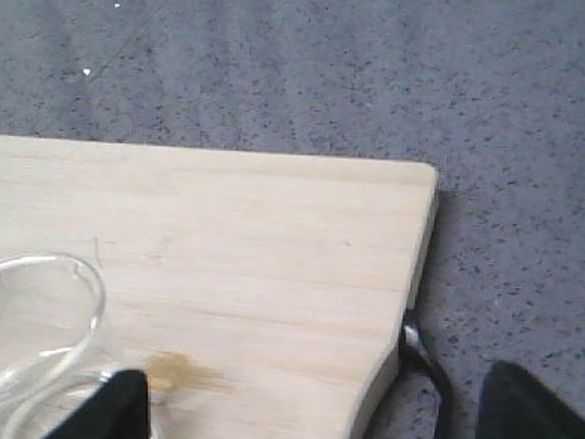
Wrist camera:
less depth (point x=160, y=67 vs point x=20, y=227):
point x=20, y=227
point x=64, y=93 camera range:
44 cm
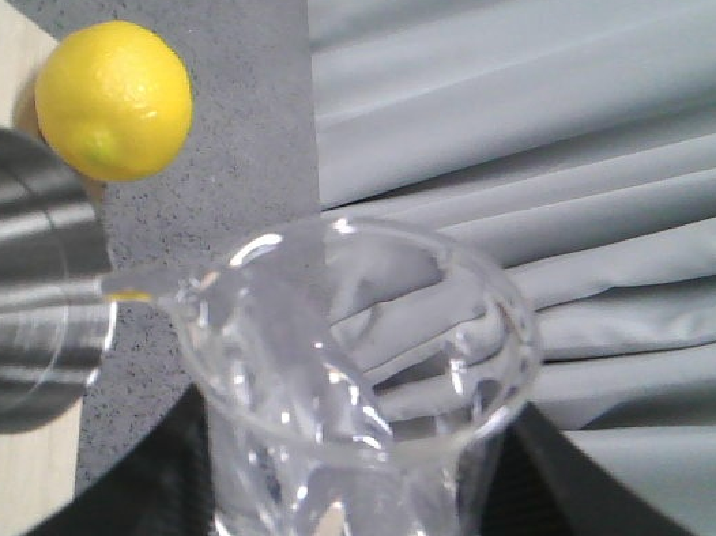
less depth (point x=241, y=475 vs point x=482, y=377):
point x=241, y=475
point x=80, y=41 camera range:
28 cm
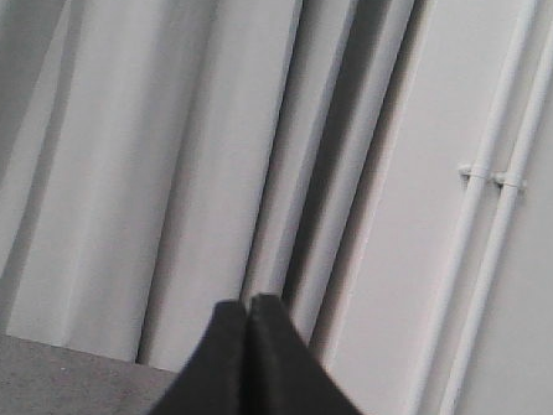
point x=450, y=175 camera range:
80 cm
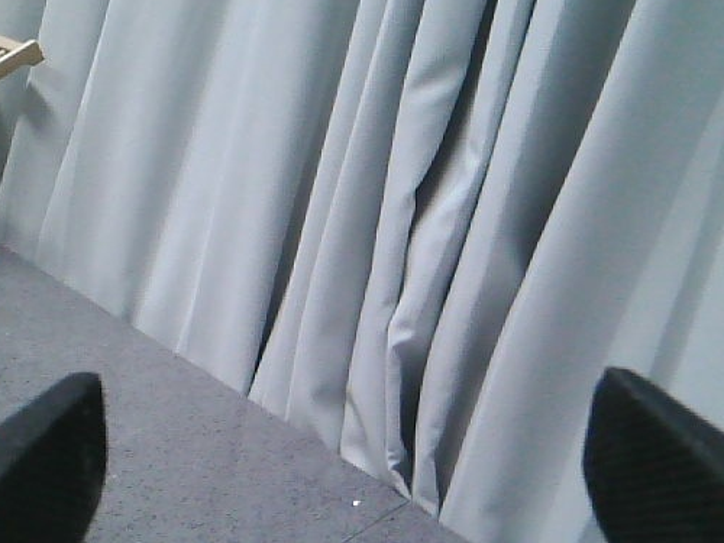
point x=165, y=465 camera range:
57 cm
